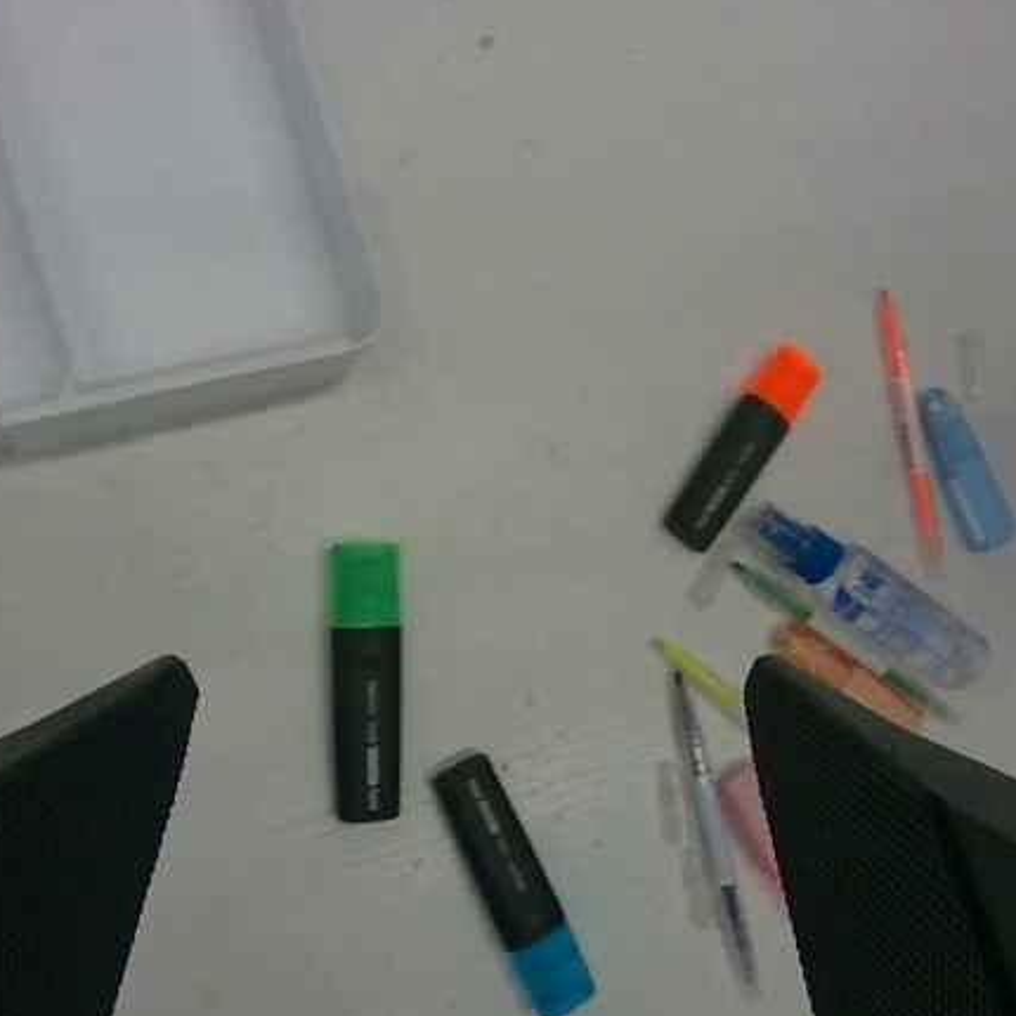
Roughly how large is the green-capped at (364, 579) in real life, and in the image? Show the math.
Physical span ≈ 3.2 cm
Opposite edges: (363, 541), (366, 626)
Span in pixels = √((366 - 363)² + (626 - 541)²) = 85 px
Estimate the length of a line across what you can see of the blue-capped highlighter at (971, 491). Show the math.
Physical span ≈ 8.6 cm
Opposite edges: (925, 390), (997, 547)
Span in pixels = √((997 - 925)² + (547 - 390)²) = 173 px
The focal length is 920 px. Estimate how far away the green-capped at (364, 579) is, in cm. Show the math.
Depth = focal length · physical span / span in pixels = 920 · 3.2 / 85 = 34.6 cm
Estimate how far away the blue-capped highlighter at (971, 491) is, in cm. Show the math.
Depth = focal length · physical span / span in pixels = 920 · 8.6 / 173 = 45.7 cm
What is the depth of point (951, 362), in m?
0.472
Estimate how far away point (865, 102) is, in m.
0.470
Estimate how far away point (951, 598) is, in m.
0.457
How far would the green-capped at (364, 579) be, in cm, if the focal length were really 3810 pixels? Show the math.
Depth = focal length · physical span / span in pixels = 3810 · 3.2 / 85 = 143.4 cm
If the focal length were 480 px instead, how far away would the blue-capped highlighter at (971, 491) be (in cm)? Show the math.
Depth = focal length · physical span / span in pixels = 480 · 8.6 / 173 = 23.9 cm
